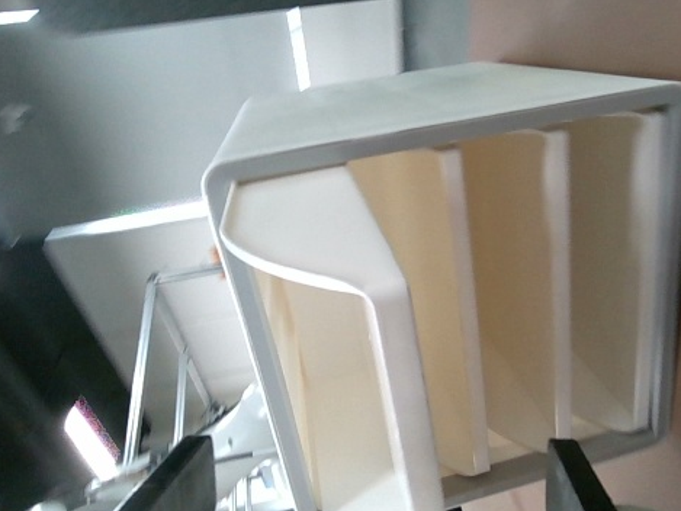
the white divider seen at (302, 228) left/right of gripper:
Left
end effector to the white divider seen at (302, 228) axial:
0.079 meters
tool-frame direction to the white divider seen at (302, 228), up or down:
Up
